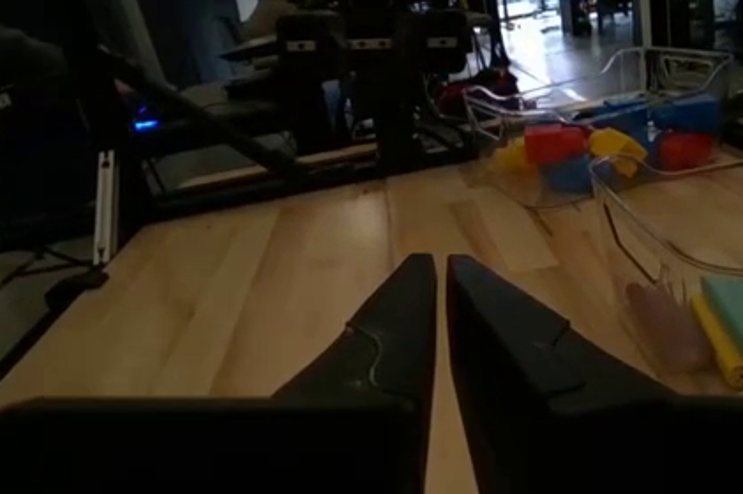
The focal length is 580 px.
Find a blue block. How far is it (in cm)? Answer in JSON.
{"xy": [690, 113], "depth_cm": 60.6}
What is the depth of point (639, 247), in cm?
47.0
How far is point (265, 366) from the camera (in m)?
0.42
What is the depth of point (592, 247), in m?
0.48
